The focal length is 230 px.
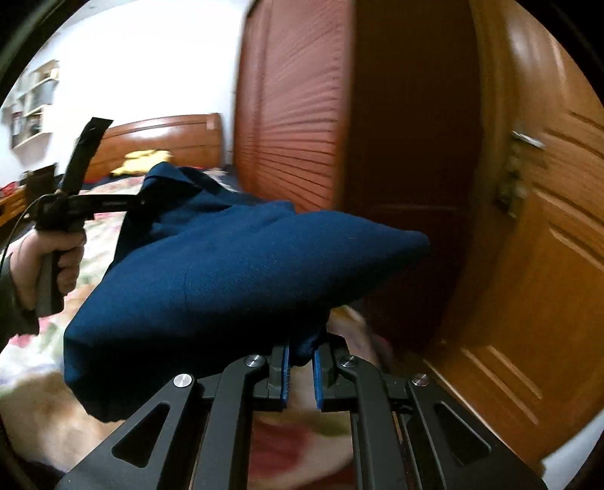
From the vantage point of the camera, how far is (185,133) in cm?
153.1

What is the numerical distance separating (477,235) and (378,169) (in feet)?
1.515

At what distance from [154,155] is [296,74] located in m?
1.392

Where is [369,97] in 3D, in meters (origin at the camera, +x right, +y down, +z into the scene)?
(0.120, -0.276, 0.329)

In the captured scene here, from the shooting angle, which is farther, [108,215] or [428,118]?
[108,215]

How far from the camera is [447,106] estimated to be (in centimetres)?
38.2

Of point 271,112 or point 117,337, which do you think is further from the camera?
point 271,112

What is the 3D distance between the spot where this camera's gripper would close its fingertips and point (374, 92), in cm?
40.3

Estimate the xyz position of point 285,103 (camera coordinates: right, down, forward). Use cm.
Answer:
(-4.1, -44.6, 58.2)

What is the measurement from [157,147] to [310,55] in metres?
1.610

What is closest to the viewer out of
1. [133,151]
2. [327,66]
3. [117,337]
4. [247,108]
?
[117,337]

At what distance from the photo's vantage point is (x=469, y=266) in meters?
0.639

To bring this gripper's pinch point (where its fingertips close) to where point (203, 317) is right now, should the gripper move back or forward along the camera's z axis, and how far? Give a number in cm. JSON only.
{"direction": "back", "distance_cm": 3.8}

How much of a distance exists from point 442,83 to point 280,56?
0.511 meters

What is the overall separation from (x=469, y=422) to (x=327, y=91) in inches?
19.61

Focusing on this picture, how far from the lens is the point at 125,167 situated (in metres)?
1.279

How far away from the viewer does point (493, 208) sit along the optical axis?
0.517 meters

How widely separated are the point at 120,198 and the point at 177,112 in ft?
6.269

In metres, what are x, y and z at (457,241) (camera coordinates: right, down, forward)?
(0.462, -0.046, 0.580)

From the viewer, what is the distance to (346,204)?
416 millimetres

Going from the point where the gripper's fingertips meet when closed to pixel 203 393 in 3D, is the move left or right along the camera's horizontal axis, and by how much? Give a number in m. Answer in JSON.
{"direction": "left", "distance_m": 0.033}

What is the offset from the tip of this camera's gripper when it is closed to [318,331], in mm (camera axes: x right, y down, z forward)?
(7, -5, -33)

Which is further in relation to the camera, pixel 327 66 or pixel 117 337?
pixel 327 66

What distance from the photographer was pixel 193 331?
0.093 metres

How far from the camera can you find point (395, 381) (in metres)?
0.070

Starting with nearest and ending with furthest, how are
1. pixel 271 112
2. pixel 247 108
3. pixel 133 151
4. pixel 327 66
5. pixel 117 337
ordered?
pixel 117 337 → pixel 327 66 → pixel 271 112 → pixel 247 108 → pixel 133 151

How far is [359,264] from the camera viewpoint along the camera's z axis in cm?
9.6
